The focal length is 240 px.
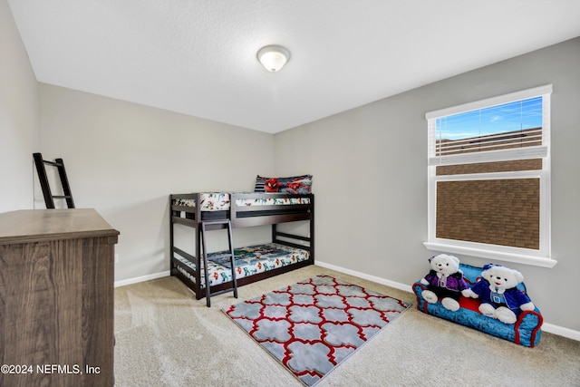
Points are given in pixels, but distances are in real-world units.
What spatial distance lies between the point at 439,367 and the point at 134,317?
8.08ft

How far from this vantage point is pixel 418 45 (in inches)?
76.2

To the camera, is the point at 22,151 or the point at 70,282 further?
the point at 22,151

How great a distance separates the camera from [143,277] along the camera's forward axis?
10.1ft

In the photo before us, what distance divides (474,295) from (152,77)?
141 inches

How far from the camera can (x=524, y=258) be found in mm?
2039

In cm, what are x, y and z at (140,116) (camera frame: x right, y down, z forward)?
(-192, -99, 310)

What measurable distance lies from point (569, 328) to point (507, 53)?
2.26m

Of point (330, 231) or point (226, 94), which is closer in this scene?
point (226, 94)

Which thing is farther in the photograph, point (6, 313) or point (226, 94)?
point (226, 94)

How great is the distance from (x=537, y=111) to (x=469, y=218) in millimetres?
1057

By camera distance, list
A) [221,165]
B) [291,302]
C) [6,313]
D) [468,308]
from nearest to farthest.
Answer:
[6,313] → [468,308] → [291,302] → [221,165]

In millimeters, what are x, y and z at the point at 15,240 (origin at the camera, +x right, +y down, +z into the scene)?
(-727, 125, 643)

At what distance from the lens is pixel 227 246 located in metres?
3.86

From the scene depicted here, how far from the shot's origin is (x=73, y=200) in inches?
105

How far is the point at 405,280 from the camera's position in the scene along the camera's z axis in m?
2.78

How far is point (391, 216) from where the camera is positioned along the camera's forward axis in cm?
290

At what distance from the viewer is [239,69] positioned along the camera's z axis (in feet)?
7.43

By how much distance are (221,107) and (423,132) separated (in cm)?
249

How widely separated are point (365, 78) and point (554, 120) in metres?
1.56

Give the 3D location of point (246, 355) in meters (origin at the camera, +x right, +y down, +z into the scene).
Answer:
(-0.31, 1.14, 1.71)

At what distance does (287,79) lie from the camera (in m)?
2.47

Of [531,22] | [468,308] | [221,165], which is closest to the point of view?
[531,22]
